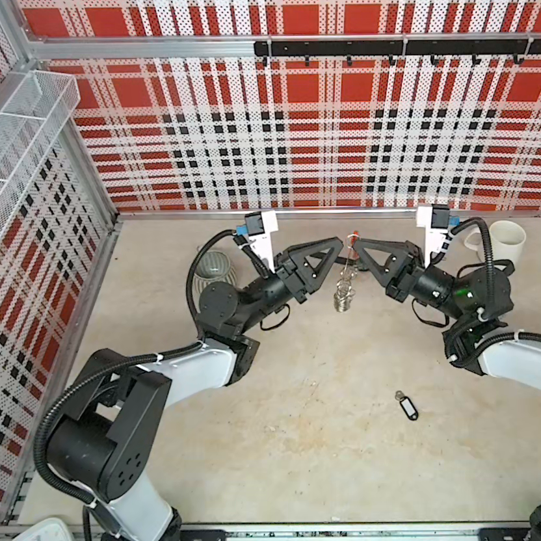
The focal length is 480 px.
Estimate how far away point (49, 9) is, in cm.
88.0
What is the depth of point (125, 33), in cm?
91.8
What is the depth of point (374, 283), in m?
0.723
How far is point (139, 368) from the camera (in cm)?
52.0
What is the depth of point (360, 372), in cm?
96.2
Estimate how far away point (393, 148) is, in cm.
116.1
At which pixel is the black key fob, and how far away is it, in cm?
(404, 402), 90.9 cm
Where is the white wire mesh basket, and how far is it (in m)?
(35, 117), 0.822 m
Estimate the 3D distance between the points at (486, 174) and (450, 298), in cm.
62.8
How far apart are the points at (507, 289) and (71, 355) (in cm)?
87.2
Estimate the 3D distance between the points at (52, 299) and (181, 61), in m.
0.576
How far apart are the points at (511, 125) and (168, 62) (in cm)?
76.6
